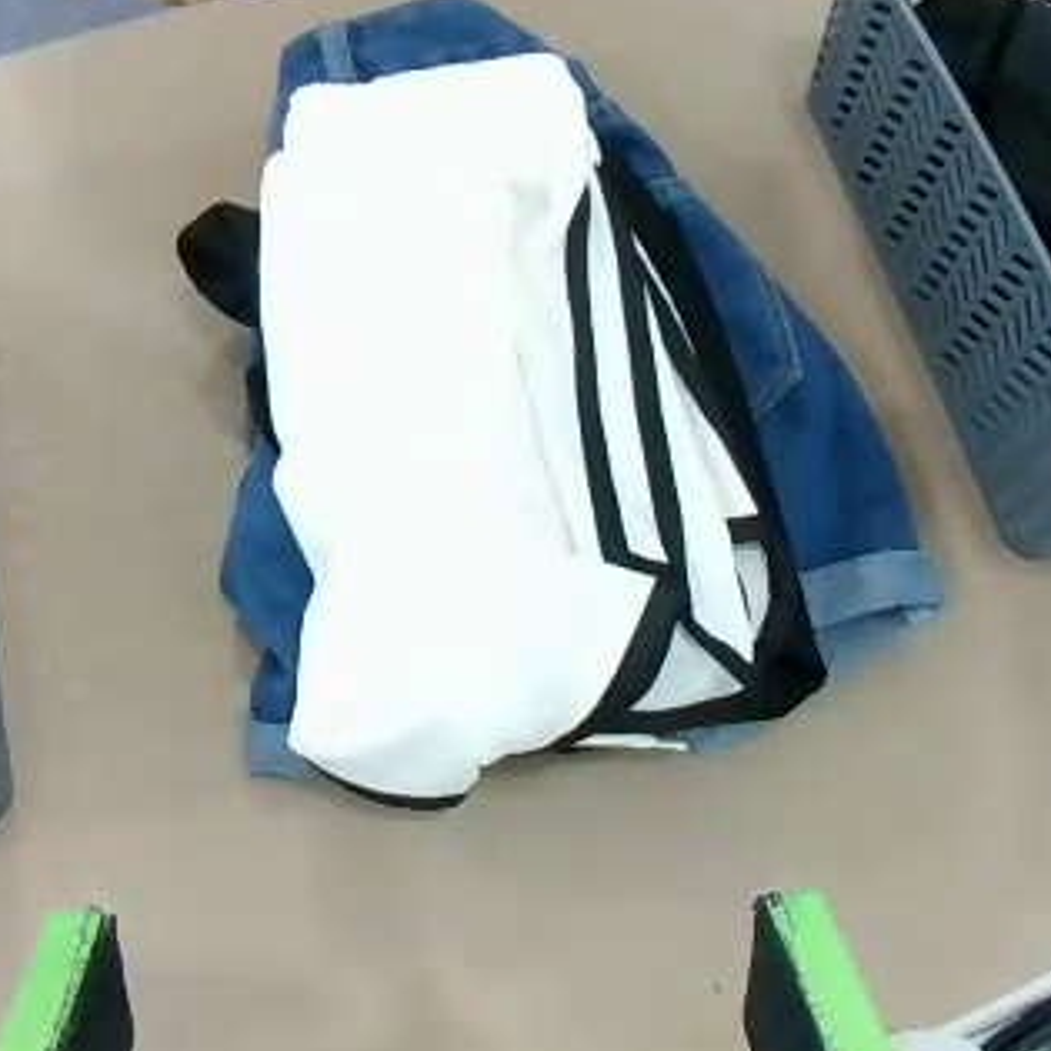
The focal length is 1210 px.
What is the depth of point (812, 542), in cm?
47.8
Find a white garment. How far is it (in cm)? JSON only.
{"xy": [465, 632], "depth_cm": 39.9}
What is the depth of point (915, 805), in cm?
47.0
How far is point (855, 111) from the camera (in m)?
0.534
